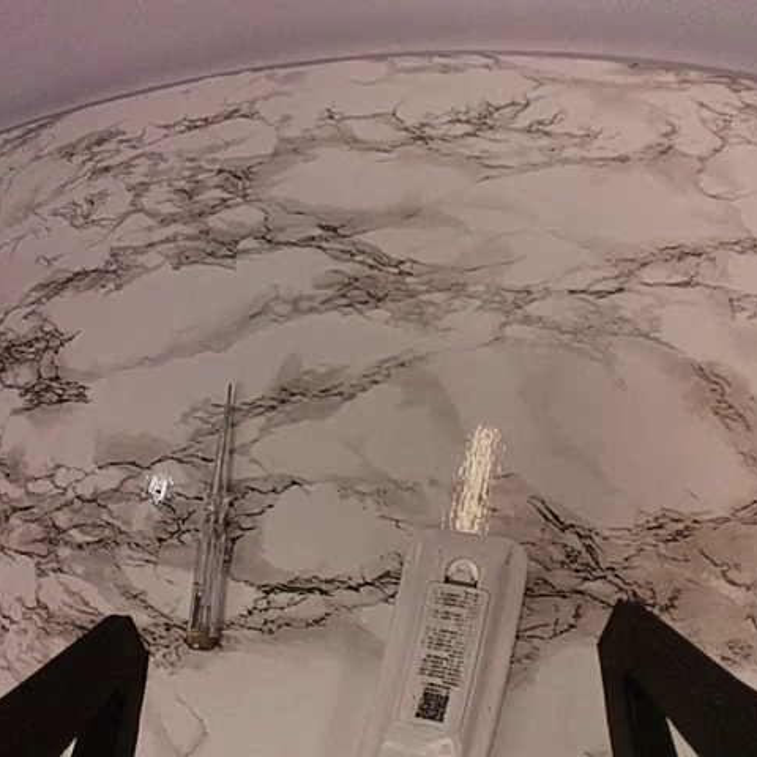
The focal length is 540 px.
Operator: Please say if the small white label at (454,614) is on the left or right of the tool. Answer in JSON.
Robot: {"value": "right"}
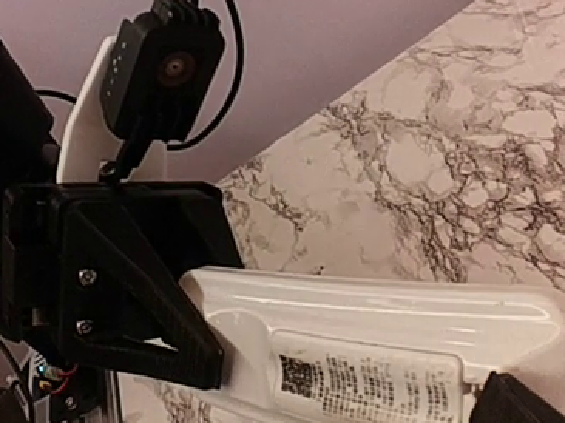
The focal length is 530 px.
Operator: Please say if the small white label is on the left or right of the tool. Answer in JSON.
Robot: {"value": "right"}
